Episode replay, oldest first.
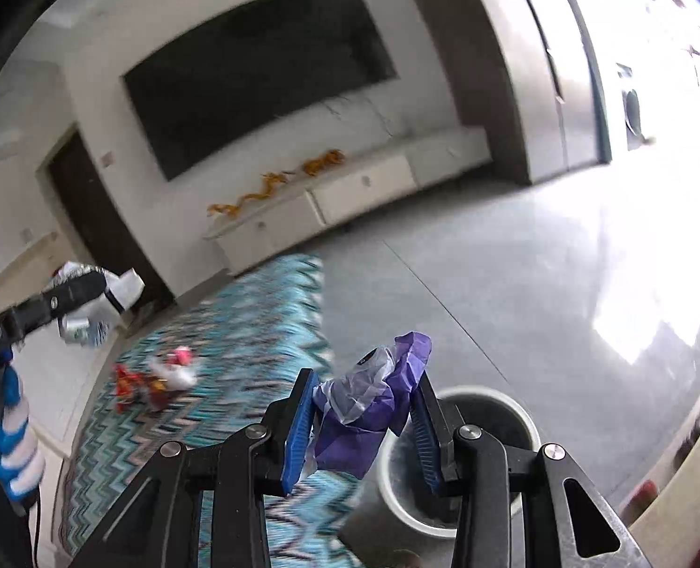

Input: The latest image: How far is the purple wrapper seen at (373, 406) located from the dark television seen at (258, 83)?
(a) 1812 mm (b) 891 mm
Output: a
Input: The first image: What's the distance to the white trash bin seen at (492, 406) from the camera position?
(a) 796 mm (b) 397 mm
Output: b
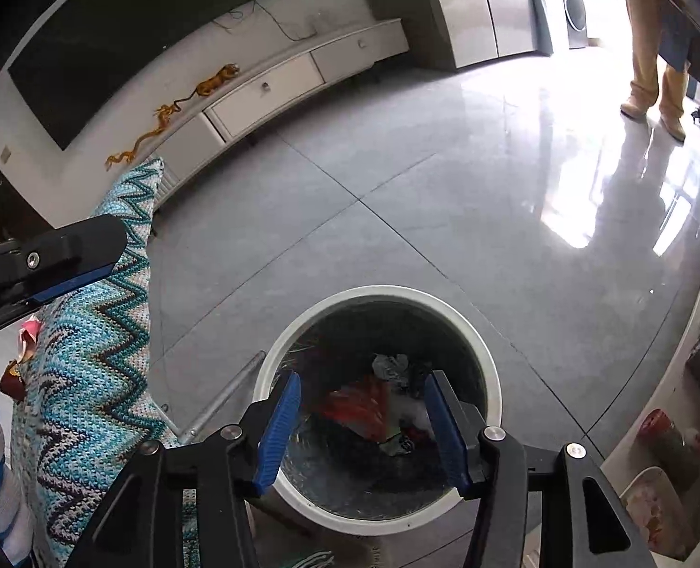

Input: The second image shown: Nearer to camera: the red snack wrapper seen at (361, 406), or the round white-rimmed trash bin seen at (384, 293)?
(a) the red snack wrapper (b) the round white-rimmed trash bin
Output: b
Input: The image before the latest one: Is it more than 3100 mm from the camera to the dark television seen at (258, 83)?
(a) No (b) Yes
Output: a
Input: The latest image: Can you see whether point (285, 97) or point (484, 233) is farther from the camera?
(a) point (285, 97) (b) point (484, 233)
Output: a
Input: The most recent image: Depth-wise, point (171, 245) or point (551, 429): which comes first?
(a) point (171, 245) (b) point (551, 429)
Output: b
